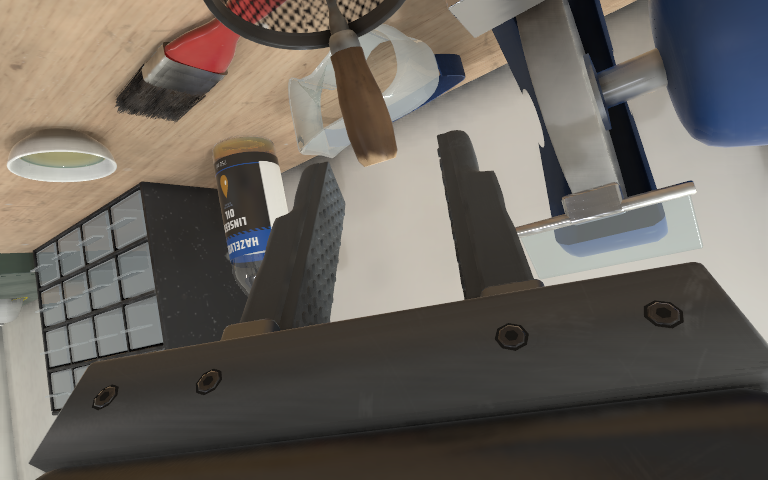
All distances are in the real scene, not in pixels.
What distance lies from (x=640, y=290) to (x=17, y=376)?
1.80 meters

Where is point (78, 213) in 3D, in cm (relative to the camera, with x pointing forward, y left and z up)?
(62.8, 46.1, 4.0)

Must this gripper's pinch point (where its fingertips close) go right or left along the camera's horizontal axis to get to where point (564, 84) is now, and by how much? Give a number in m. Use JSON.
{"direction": "right", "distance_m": 0.083}

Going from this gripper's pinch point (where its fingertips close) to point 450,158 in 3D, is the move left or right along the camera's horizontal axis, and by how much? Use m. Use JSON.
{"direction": "right", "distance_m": 0.019}

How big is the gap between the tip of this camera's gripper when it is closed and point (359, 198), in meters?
0.44

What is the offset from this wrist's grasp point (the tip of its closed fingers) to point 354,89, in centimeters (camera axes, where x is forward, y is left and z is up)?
(2.7, 1.4, 4.0)

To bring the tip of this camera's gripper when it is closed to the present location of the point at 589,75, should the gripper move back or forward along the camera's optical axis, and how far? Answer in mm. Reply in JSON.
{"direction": "forward", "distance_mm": 82}

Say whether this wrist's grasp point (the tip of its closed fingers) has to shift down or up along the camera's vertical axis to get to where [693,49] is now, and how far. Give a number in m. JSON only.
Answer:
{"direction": "up", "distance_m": 0.062}

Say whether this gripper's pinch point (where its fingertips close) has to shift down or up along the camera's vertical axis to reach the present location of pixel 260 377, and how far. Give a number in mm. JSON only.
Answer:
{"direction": "down", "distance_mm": 48}

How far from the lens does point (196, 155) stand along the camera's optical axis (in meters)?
0.52

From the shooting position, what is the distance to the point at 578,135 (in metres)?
0.20

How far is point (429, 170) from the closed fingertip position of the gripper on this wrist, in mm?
385

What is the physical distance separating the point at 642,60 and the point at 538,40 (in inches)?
2.98

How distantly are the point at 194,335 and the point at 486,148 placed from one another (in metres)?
0.45

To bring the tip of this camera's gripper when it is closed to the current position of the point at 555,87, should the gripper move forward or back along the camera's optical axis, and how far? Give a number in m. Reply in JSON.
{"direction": "forward", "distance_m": 0.045}

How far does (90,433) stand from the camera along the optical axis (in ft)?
0.23

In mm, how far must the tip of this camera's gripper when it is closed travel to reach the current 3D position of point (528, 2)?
110

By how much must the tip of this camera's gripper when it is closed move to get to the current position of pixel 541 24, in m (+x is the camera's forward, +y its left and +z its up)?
(0.050, -0.075, 0.079)

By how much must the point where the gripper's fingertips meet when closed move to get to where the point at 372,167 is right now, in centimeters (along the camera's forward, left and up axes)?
(42.3, 1.7, 7.5)

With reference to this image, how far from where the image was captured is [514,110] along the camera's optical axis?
470mm
